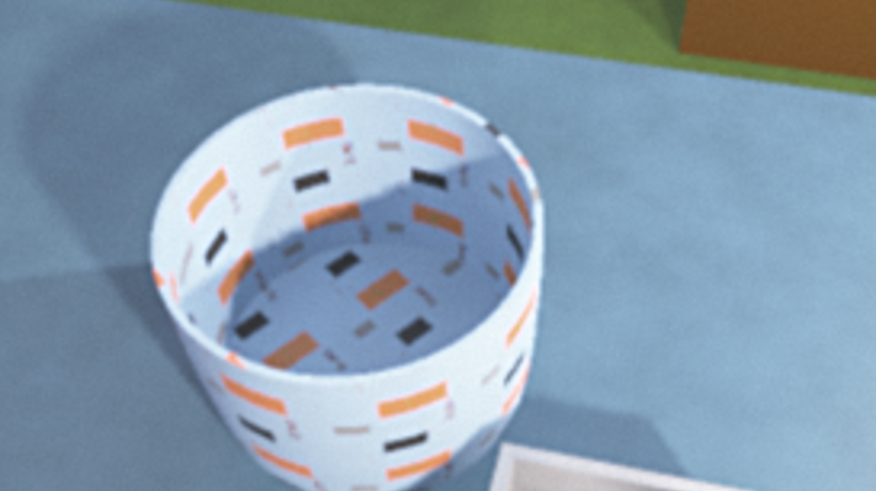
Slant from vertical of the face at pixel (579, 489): 0°
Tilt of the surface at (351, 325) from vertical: 90°
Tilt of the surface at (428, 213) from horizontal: 86°
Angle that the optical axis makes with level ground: 51°
